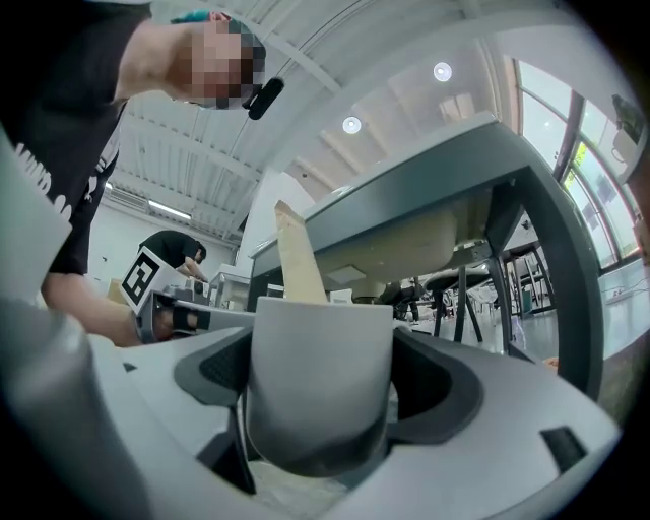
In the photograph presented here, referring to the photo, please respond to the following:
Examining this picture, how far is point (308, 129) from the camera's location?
5.130 ft

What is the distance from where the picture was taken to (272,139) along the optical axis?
188.5 centimetres

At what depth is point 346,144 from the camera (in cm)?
448.5

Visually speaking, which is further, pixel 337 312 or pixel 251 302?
pixel 251 302

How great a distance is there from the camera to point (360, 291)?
14.64 inches

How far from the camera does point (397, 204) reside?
0.578 ft

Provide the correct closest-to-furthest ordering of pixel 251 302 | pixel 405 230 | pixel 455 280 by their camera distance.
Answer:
1. pixel 405 230
2. pixel 251 302
3. pixel 455 280

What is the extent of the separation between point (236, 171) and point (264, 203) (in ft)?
3.330

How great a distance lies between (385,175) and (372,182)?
2.3cm

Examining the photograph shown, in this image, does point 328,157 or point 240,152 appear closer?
point 240,152

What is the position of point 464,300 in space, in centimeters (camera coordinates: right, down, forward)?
(63.3, 19.8, 54.0)

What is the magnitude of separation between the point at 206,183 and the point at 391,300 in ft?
12.376

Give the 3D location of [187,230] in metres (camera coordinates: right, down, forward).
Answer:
(-4.051, -0.784, 3.585)

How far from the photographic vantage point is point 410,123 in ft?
11.423

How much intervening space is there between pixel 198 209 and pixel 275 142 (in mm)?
2702

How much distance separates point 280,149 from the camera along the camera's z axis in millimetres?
1906

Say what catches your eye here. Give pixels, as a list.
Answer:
- white cup (320, 386)

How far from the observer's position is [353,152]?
477.6 cm
